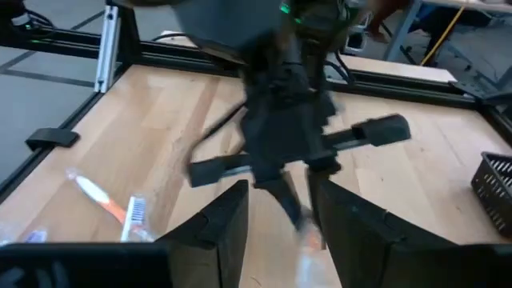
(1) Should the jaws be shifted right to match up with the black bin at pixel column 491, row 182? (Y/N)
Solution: Y
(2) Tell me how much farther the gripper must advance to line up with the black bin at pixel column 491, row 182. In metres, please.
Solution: 0.201 m
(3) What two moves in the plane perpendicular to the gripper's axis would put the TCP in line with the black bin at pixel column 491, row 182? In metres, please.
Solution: right: 0.296 m / down: 0.109 m
